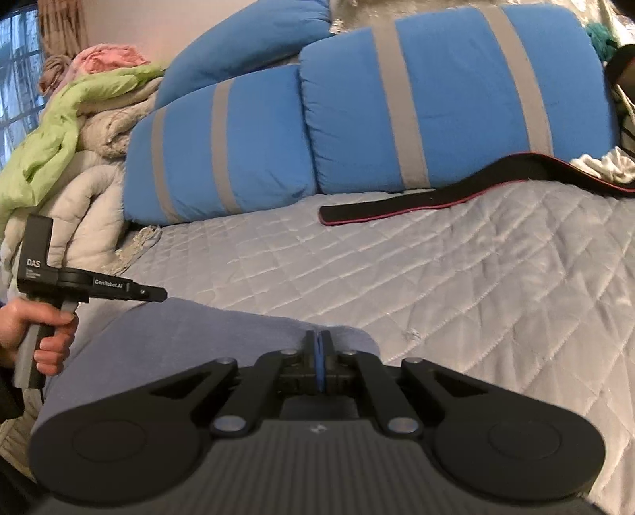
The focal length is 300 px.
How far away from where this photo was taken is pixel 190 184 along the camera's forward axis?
634mm

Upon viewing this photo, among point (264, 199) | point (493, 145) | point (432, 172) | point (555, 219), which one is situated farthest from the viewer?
point (264, 199)

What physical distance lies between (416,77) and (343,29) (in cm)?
25.3

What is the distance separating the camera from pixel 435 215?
14.83 inches

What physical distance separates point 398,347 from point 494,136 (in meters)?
0.360

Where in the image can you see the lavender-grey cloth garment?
(190,329)

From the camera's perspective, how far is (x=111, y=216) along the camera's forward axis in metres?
0.667

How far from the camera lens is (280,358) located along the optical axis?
9.7 centimetres

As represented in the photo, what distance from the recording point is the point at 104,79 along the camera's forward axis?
2.059 ft

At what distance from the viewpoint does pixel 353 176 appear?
50.1 cm

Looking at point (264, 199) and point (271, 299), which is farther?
point (264, 199)

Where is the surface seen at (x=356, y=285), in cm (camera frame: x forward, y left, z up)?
(29.7, -4.0, -2.8)

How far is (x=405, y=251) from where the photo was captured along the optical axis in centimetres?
32.5

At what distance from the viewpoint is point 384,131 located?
1.454 feet

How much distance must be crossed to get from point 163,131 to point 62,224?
1.194 ft

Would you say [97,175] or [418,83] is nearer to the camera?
[418,83]

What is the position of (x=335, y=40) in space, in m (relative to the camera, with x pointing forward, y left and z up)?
(0.453, -0.035, 0.417)

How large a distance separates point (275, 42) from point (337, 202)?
1.418ft
